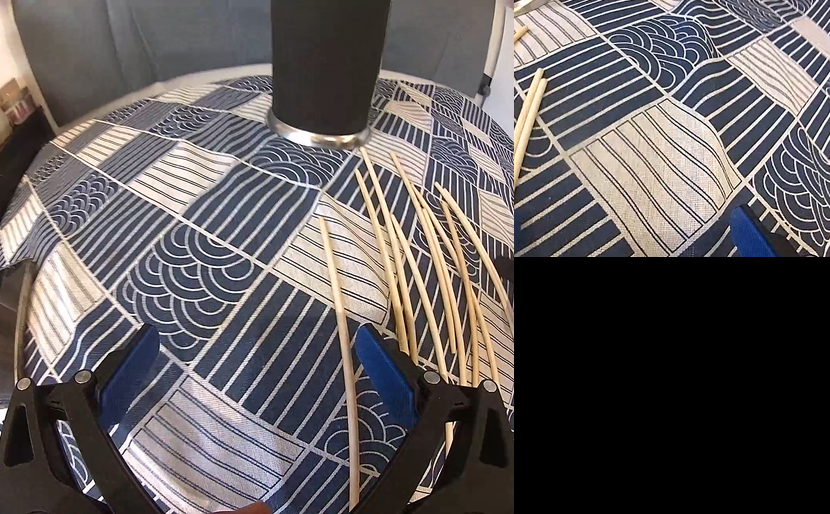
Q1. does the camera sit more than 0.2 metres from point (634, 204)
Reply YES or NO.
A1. NO.

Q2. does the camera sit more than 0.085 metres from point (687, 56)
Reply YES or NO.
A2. YES.

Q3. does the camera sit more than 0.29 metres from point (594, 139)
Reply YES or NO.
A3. NO.

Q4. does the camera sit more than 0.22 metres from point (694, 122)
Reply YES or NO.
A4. NO.

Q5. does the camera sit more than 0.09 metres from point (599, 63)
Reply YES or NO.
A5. YES.

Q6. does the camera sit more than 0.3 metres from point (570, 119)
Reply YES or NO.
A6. NO.

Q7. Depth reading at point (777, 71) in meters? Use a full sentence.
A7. Point (777, 71) sits 0.209 metres from the camera.

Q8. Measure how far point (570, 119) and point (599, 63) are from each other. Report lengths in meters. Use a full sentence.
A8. The Euclidean distance from point (570, 119) to point (599, 63) measures 0.050 metres.

